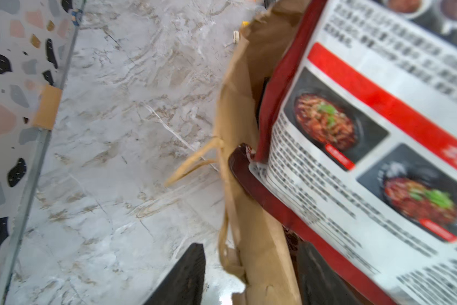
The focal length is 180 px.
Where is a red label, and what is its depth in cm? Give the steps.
Location: (338, 156)
Endpoints: (325, 145), (352, 168)
Size in the image = sqrt((352 - 325)^2 + (168 - 145)^2) = 35 px
Real size ≈ 1.5 cm
Depth = focal length * real size / size in the image = 180 * 1.5 / 35 = 7.7 cm
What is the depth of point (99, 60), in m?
0.391
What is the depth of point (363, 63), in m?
0.067
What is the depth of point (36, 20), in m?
0.382
